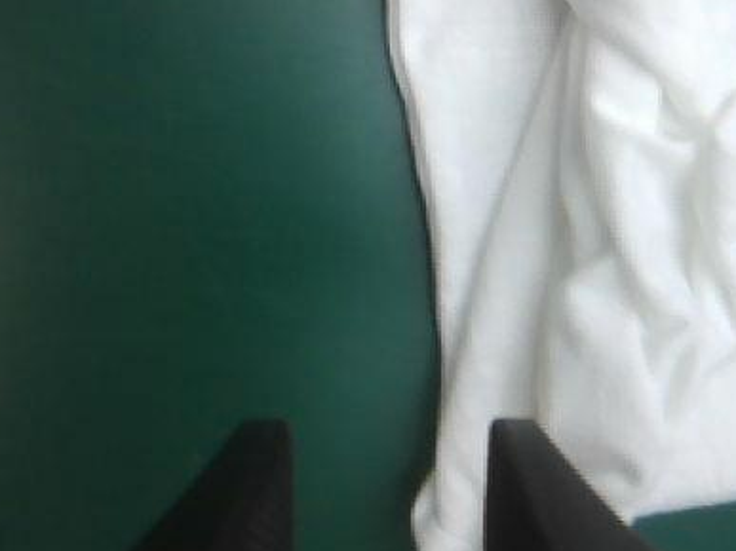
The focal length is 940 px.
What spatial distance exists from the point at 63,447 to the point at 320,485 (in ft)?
0.206

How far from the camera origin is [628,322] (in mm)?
213

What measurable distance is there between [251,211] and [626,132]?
3.52 inches

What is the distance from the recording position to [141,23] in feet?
0.706

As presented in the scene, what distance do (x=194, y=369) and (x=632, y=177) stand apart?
4.45 inches

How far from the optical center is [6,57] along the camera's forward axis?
8.43 inches

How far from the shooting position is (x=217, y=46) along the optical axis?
8.57 inches

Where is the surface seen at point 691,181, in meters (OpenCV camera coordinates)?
(0.076, -0.022, 0.220)

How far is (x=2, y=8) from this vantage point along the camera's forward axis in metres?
0.212

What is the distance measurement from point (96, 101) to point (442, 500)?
12.6 centimetres

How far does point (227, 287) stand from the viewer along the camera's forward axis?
228mm

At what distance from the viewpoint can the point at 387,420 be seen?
237 millimetres

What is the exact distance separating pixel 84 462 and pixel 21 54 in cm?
9.8

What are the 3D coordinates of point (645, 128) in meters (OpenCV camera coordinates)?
(0.064, -0.034, 0.214)

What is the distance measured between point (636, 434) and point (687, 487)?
42 millimetres

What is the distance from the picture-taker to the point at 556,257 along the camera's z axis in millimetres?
227

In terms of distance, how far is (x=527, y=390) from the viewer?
0.233m

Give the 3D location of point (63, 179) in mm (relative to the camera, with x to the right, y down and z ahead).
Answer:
(-70, -22, 220)
